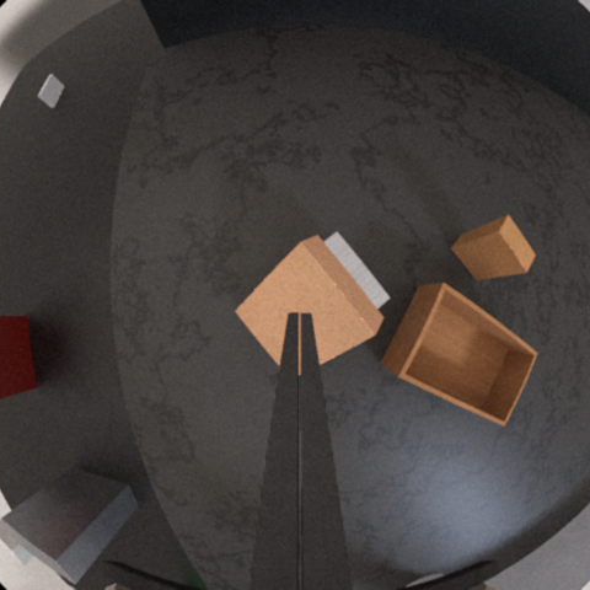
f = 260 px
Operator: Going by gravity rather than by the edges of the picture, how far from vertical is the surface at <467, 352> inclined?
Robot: 90°
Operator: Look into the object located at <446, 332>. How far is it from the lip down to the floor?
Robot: 4.4cm
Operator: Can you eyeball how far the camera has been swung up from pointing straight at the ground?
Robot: 2°
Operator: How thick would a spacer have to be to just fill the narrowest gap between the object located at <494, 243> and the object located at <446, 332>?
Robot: 4.2cm
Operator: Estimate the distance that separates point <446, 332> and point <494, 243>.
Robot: 10.0cm
